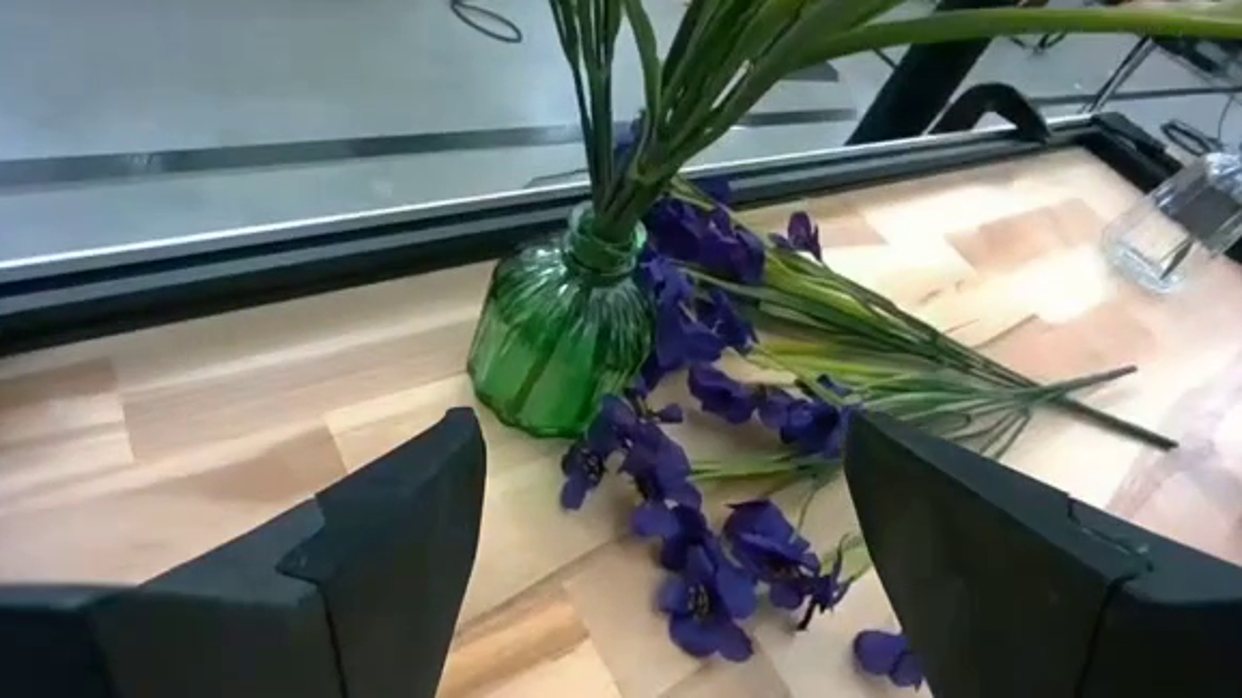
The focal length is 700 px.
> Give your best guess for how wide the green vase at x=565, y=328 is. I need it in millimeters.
Approximately 59 mm.
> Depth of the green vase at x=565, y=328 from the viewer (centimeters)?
Approximately 23.1 cm.
